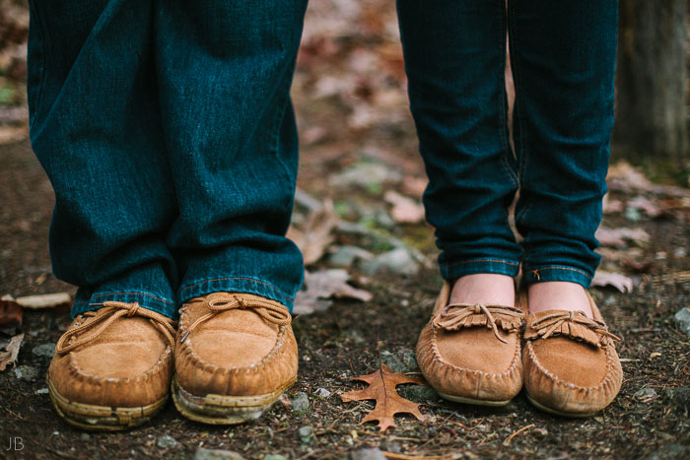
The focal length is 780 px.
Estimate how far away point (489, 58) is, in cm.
78.1
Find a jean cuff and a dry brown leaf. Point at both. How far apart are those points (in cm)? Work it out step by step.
Jean cuff: pixel (236, 288), depth ≈ 75.8 cm
Dry brown leaf: pixel (384, 396), depth ≈ 73.2 cm
Gap in the image plane ≈ 17.4 cm
Depth gap = 75.8 - 73.2 = 2.6 cm
Total distance = √(gap in the image plane² + depth gap²) = √(17.4² + 2.6²) = 17.6 cm
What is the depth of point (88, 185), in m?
0.72
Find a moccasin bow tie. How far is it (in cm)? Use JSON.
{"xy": [109, 319], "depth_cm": 71.3}
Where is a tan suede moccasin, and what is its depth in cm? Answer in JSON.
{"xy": [233, 358], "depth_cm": 68.5}
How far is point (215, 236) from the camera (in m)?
0.76
